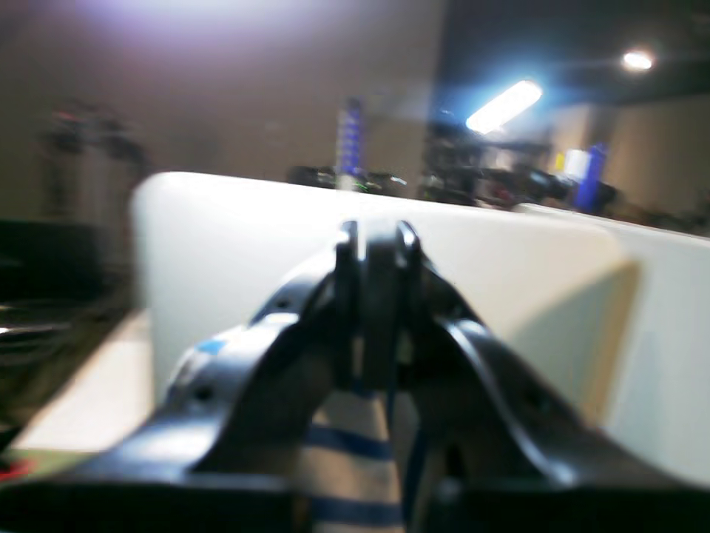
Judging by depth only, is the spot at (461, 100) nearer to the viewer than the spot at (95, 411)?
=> Nope
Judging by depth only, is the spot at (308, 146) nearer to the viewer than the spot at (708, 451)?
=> Nope
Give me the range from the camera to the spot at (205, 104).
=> 2.58 meters
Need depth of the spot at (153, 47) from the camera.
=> 2.44 meters
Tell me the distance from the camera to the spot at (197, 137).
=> 2.60 meters
